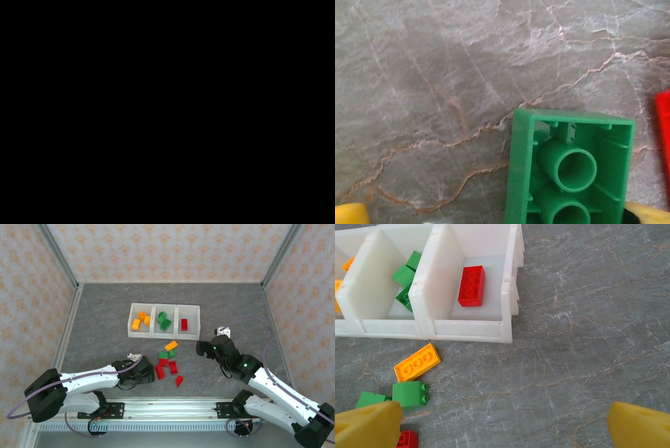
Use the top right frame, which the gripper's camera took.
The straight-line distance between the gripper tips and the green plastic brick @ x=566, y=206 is 0.03 m.
